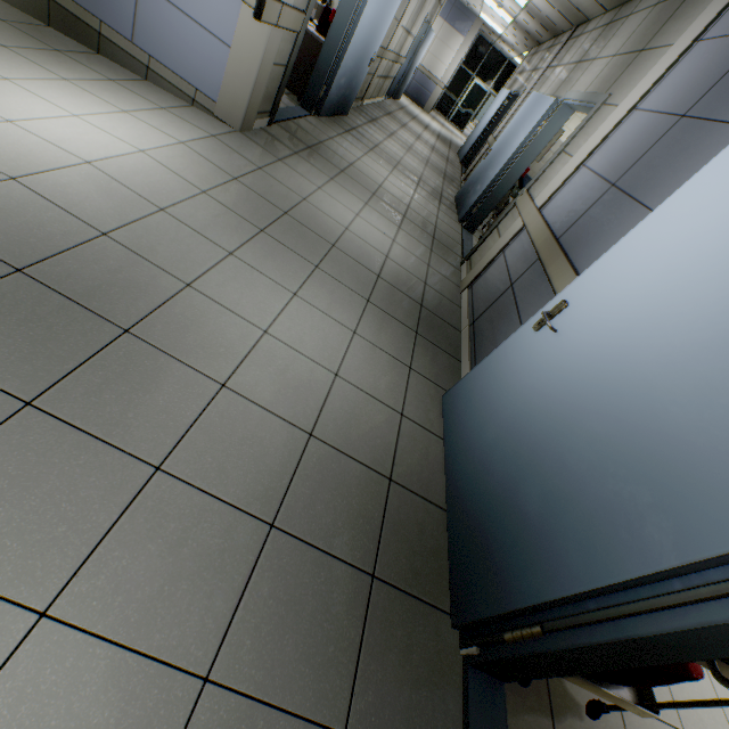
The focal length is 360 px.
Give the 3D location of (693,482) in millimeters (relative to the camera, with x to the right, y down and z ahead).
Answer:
(969, 348, 1075)

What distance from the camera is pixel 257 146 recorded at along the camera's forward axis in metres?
3.87

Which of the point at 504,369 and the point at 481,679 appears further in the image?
the point at 504,369

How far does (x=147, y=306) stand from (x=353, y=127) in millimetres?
6444

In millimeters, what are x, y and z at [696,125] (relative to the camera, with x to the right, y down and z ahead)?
(1977, -1421, 2170)

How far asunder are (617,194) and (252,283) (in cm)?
257

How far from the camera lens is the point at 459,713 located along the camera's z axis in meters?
1.43

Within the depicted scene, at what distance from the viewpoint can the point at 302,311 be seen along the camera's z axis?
2494mm

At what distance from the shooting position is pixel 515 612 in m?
1.39

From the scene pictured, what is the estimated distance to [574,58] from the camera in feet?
19.0

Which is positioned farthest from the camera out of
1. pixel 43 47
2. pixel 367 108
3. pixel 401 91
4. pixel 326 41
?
pixel 401 91

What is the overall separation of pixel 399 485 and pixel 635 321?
1.34 m

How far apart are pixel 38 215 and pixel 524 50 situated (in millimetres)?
16169

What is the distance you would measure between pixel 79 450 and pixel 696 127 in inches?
140

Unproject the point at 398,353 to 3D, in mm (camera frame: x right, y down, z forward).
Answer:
(257, -83, 2787)

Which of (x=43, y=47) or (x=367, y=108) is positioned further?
(x=367, y=108)

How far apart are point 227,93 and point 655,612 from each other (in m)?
4.84

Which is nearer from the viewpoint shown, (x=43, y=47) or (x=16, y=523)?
(x=16, y=523)

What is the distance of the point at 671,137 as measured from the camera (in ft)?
7.64

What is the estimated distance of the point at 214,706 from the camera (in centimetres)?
109

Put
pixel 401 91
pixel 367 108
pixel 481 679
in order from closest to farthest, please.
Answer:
pixel 481 679 < pixel 367 108 < pixel 401 91

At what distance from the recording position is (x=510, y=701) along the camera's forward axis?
61.6 inches

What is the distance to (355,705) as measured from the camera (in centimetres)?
127
